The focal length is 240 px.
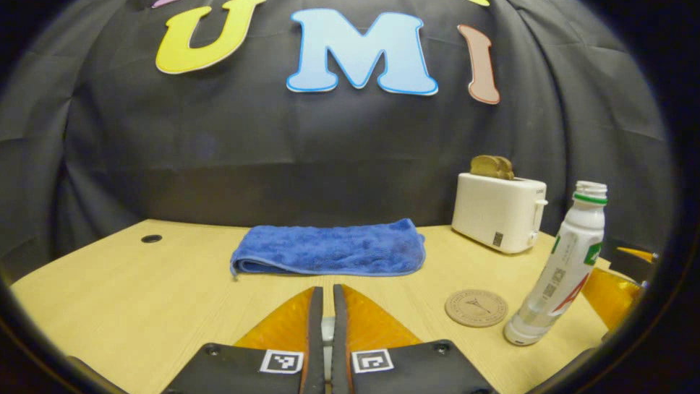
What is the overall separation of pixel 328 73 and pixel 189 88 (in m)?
0.393

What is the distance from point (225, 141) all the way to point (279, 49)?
0.328 metres

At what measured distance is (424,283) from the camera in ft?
1.184

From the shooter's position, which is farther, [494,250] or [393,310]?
[494,250]

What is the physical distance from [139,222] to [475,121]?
1183 mm

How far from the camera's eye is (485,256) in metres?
0.443

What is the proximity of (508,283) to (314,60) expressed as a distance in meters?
0.722

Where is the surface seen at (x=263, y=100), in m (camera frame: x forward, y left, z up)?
(0.524, 0.218, 0.280)

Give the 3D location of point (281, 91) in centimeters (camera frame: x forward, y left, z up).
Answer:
(52.5, 17.1, 30.8)

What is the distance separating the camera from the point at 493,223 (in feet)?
1.536

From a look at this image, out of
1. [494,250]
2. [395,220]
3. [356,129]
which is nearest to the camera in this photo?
[494,250]

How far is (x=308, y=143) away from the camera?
566mm

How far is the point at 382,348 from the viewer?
7.6 centimetres

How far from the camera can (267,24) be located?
469mm

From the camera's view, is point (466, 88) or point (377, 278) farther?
point (466, 88)

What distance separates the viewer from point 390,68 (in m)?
0.535

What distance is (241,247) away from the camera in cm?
40.4

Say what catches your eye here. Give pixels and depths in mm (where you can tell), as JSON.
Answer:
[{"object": "folded blue towel", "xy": [329, 248], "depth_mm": 438}, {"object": "bottle", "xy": [558, 276]}, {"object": "round cork coaster", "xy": [476, 307], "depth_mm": 262}, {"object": "wooden table", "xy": [150, 290], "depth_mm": 239}, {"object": "white teapot lid", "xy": [327, 332], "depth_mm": 91}, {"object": "white toaster", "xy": [498, 211], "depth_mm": 452}]
